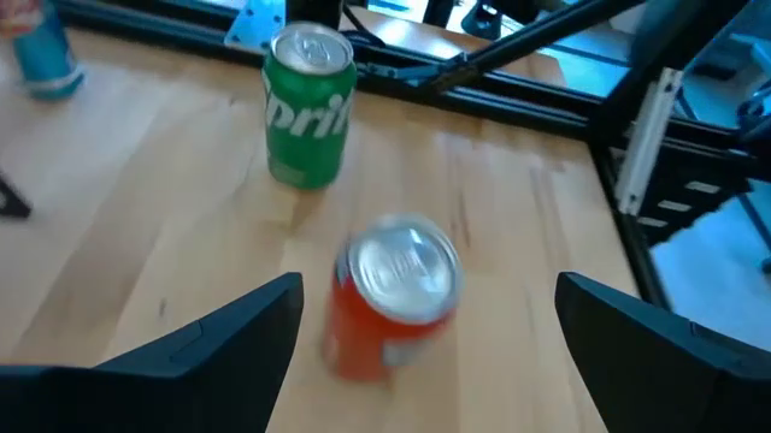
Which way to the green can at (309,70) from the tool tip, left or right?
Left
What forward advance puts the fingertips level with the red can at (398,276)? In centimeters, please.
~7.0 cm
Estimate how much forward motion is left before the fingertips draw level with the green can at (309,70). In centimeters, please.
~17.2 cm
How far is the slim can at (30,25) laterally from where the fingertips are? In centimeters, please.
28.2 cm to the left
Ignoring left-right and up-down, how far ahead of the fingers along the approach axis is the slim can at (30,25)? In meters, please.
~0.227 m
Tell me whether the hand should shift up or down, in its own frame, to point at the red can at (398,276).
Down
